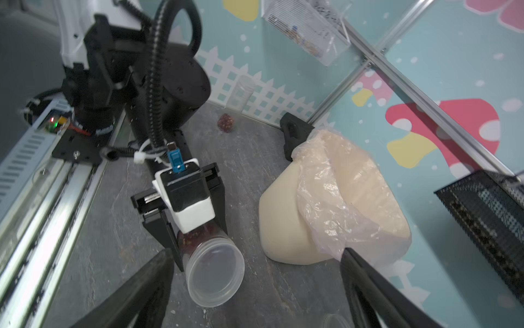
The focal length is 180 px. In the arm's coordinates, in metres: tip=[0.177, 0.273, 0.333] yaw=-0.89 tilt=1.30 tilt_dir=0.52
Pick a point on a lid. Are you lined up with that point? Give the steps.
Lid: pixel (215, 274)
Spot straight below the gripper: (196, 300)
Gap right in the image ≈ 0.012 m
Gap up in the image ≈ 0.019 m
Image right, in the arm's axes = (cos(yaw), sin(yaw)) = (cos(-0.89), sin(-0.89)) = (0.629, -0.777)
Image up, in the arm's axes = (-sin(yaw), cos(yaw)) = (0.777, 0.629)
Move = gap right × image right + gap up × image up = 0.012 × (0.629, -0.777) + 0.019 × (0.777, 0.629) = (0.022, 0.003) m
New position = tip + move = (0.177, 0.273) + (0.022, 0.003) = (0.199, 0.276) m
Length of the move = √(0.022² + 0.003²) = 0.022 m
Lined up (within 0.02 m)? 0.022 ≥ 0.02, so no
